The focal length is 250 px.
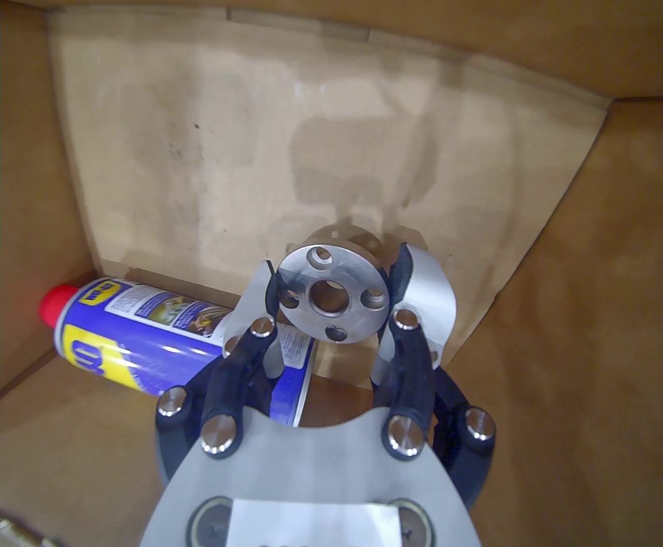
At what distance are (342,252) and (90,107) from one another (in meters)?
0.170

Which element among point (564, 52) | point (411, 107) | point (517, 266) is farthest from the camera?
point (517, 266)

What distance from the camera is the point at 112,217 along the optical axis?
0.550 ft

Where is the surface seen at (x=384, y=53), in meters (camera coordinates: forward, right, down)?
(0.101, 0.027, -0.093)

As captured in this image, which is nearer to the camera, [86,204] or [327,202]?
[327,202]

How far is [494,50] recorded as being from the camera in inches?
3.43

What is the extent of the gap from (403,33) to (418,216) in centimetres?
8.1

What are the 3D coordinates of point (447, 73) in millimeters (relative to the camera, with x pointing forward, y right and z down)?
(100, 54, -83)

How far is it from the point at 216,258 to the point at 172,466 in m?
0.125

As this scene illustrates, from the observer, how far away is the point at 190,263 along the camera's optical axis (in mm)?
174

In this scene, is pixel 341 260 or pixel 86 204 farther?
pixel 86 204

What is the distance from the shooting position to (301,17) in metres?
0.100

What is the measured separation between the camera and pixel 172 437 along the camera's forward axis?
0.067 meters

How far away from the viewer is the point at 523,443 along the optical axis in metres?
0.099

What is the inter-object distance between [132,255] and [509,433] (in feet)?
0.836

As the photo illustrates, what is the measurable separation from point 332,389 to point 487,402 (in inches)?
4.36

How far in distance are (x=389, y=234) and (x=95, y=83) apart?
0.186 meters

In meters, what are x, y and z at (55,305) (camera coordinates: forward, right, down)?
(0.160, -0.182, 0.026)

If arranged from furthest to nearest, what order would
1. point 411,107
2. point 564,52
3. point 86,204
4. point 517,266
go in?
point 86,204
point 517,266
point 411,107
point 564,52

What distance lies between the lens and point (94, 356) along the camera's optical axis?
139 mm

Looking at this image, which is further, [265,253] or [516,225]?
[265,253]

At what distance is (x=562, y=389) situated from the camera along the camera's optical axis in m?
0.090

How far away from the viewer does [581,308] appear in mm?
91
